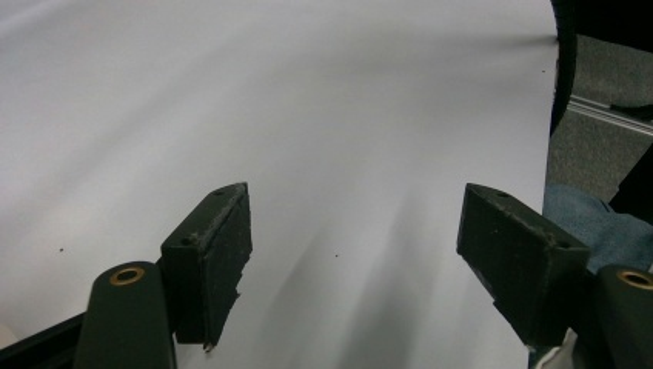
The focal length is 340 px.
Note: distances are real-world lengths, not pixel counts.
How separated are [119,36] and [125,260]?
16.2 centimetres

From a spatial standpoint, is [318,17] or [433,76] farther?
[318,17]

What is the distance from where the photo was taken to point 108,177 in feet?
0.51

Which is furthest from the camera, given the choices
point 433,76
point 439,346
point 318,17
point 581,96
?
point 581,96

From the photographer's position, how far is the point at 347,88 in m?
0.20

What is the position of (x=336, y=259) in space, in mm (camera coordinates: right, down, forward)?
(4, 30, 136)

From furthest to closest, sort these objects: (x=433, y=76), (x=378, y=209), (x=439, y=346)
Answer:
1. (x=433, y=76)
2. (x=378, y=209)
3. (x=439, y=346)

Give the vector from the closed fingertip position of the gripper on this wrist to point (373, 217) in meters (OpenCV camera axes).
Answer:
(0.011, 0.007, 0.034)

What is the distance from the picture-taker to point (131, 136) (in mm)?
168

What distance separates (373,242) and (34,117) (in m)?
0.18

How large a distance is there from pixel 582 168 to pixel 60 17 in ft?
3.97

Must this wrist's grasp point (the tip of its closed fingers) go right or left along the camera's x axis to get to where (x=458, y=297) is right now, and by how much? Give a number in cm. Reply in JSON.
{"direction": "right", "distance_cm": 4.2}

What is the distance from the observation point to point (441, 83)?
0.20 meters

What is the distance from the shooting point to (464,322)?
0.12 meters

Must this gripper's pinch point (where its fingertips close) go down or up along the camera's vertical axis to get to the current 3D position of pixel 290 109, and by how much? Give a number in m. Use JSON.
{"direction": "up", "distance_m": 0.049}

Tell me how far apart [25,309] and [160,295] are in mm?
104

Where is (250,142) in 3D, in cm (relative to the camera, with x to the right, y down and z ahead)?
(-3.9, -2.2, 16.9)

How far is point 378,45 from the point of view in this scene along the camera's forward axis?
220mm

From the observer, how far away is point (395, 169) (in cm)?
16.3

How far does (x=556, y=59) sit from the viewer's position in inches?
8.86

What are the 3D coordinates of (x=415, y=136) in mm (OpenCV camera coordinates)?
(46, -26, 176)

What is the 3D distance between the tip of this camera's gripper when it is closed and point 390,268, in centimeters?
3.8

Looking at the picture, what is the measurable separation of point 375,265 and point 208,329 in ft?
0.26

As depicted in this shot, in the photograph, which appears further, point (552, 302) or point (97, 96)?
point (97, 96)

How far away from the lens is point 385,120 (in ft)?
0.59

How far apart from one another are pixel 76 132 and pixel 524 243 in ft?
0.65

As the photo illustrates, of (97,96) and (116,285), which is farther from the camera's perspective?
(97,96)
